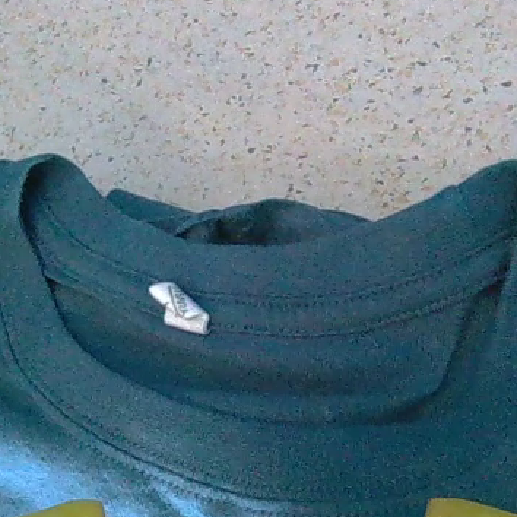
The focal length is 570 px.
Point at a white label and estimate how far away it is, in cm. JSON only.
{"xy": [184, 314], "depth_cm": 15.9}
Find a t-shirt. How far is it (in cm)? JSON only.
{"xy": [323, 370], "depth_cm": 14.4}
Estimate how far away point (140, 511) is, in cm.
14.6
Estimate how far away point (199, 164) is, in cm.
25.5
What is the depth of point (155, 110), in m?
0.271
